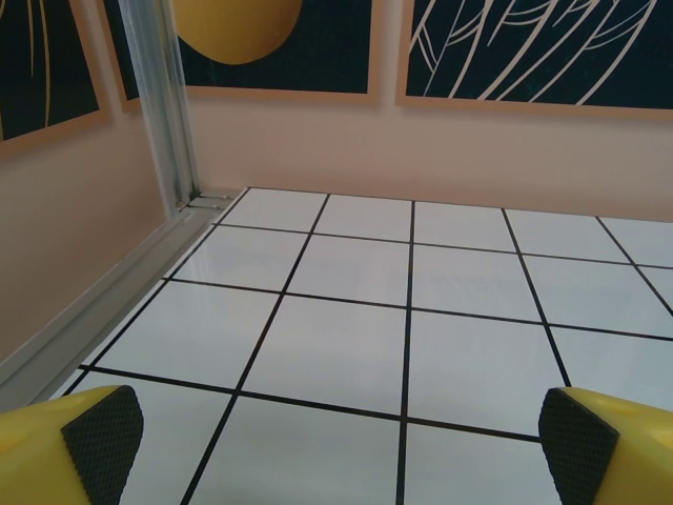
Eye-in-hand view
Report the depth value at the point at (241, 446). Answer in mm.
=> approx. 220 mm
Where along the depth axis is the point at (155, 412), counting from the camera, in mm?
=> approx. 237 mm
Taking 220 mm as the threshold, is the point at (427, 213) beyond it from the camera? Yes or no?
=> yes
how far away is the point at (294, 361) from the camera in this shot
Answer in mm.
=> approx. 272 mm
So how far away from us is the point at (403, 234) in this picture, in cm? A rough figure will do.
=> approx. 42 cm
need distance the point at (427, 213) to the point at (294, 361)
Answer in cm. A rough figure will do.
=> approx. 25 cm
